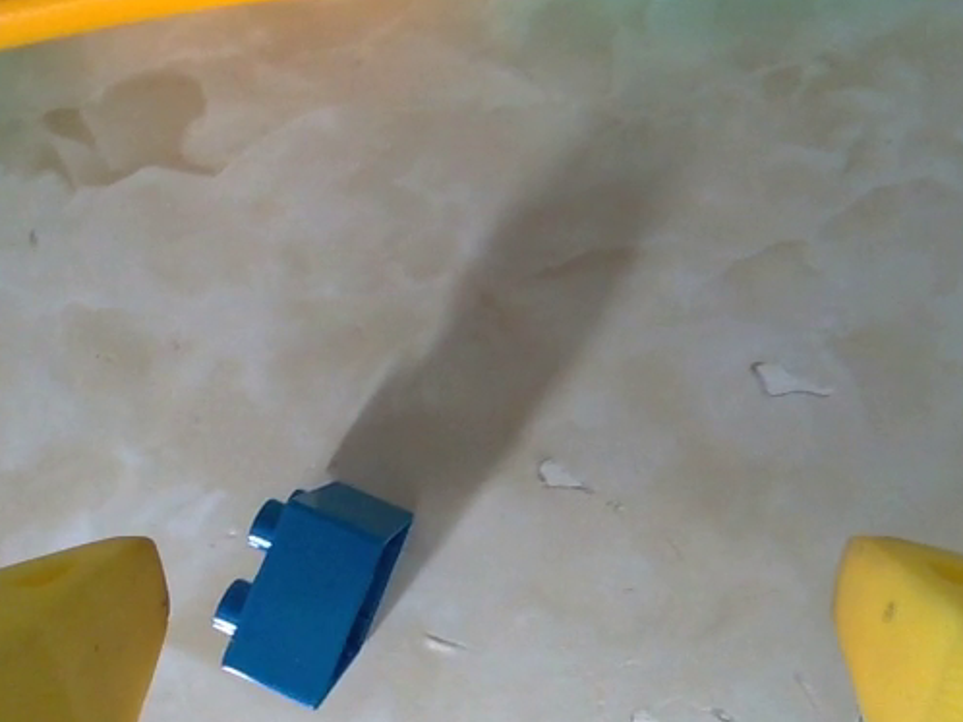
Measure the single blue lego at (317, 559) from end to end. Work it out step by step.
Physical span ~ 3.9 cm
Opposite edges: (265, 687), (348, 487)
Span in the image = sqrt((348 - 265)**2 + (687 - 487)**2) = 217 px
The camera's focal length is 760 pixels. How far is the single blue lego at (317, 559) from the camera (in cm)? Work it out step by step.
Distance from the camera = focal length * physical span / span in the image = 760 * 3.9 / 217 = 13.7 cm
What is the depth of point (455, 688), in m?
0.16
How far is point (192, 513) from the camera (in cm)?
16.8
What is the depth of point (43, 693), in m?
0.07
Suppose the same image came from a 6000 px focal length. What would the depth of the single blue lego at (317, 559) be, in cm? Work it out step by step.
Distance from the camera = focal length * physical span / span in the image = 6000 * 3.9 / 217 = 107.8 cm
